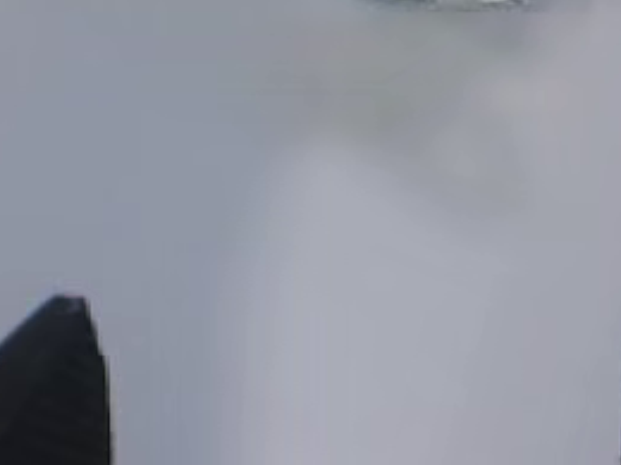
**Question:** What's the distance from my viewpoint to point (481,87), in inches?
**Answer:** It's roughly 12.1 in from the lens.

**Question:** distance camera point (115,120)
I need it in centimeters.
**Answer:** About 30.1 cm.

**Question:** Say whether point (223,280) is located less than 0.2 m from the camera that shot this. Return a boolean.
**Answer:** false

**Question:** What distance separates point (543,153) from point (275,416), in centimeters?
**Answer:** It comes to 9.7 cm.

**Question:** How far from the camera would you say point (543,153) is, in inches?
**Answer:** Roughly 12.1 in from the viewpoint.

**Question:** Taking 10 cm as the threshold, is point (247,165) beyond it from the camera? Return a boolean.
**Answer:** true

